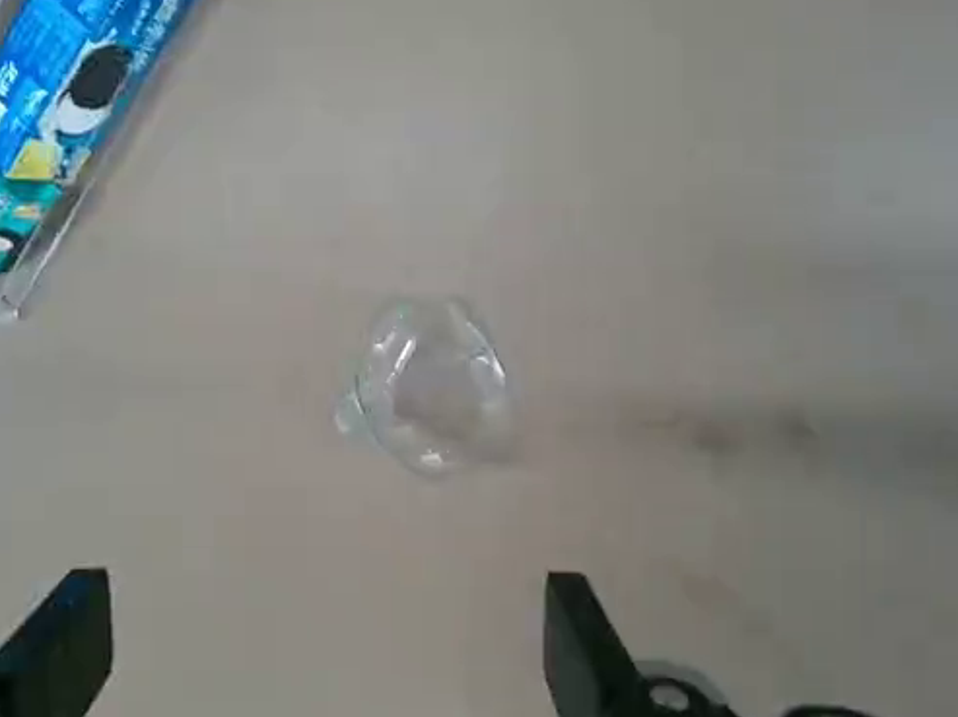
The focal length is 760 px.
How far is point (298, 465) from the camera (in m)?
0.545
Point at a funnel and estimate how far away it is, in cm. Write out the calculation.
Position in the image: (428, 385)
Endpoints: (406, 465), (471, 315)
Size in pixels = sqrt((471 - 406)^2 + (465 - 315)^2) = 163 px
True size ≈ 11.3 cm
Depth = focal length * true size / size in pixels = 760 * 11.3 / 163 = 52.7 cm
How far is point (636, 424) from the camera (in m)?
0.467
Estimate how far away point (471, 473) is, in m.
0.505
